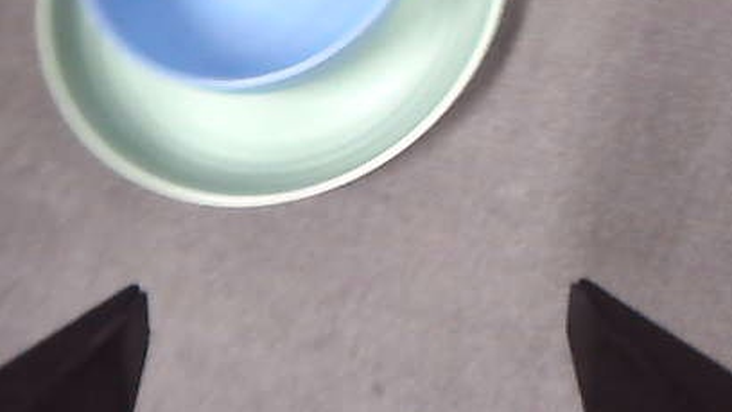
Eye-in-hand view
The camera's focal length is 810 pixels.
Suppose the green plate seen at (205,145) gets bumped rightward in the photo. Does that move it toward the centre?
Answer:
yes
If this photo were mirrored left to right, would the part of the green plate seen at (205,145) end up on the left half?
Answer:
no
